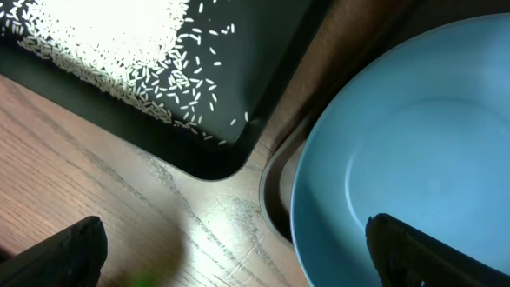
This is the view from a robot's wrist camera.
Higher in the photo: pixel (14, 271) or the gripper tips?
In the photo, the gripper tips appear higher than pixel (14, 271).

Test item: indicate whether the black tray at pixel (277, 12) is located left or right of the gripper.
Should be right.

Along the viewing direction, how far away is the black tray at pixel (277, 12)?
It's roughly 0.184m from the lens.

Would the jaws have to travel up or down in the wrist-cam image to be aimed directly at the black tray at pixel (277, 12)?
Camera frame says up.

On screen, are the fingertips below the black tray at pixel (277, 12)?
Yes.

